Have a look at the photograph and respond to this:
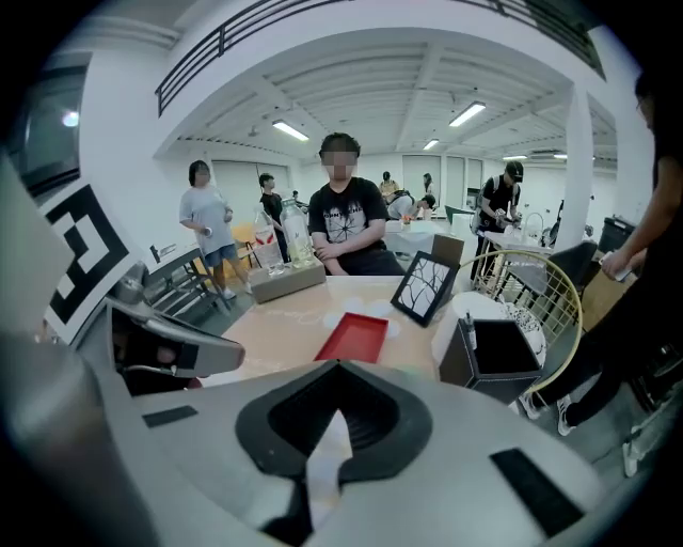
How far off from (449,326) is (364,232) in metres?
0.734

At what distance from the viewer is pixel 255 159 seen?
10.131 ft

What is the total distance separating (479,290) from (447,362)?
2.089 metres

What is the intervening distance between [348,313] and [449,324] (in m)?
0.215

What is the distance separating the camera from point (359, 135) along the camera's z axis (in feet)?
10.449

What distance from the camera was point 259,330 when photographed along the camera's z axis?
1.189 ft

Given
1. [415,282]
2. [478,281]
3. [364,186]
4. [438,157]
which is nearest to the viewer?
[415,282]

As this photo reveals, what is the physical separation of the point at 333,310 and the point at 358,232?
60.6cm

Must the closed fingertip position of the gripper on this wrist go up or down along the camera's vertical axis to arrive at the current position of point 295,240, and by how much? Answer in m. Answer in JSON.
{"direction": "up", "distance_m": 0.161}

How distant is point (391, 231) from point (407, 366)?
1.694 metres

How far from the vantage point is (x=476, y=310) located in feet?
0.630

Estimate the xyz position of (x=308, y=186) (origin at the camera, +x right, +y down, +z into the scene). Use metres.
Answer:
(-1.055, -2.911, 4.737)

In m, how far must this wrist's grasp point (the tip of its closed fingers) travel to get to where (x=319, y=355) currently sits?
0.200

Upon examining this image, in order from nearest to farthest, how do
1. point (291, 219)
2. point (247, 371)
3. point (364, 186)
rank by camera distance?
point (247, 371) < point (291, 219) < point (364, 186)

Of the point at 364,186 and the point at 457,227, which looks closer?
the point at 364,186

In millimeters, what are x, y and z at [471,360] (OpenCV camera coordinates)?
(131, 85, 126)

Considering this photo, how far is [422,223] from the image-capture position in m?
1.931

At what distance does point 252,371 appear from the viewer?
26.1cm

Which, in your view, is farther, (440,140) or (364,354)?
(440,140)

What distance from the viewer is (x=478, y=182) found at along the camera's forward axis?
13.103 ft

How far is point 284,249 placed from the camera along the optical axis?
2228 mm

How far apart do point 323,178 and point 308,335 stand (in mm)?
5279

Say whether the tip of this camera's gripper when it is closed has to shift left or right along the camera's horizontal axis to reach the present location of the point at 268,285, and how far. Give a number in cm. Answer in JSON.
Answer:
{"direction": "left", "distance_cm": 21.4}

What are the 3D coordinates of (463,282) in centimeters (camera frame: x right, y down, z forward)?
(160.8, 7.5, 183.2)

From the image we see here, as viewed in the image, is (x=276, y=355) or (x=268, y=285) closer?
(x=276, y=355)

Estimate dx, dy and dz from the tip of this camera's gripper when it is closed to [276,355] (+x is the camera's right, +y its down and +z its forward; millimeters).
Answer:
(-124, 105, 187)

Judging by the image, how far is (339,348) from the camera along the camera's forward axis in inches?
11.58
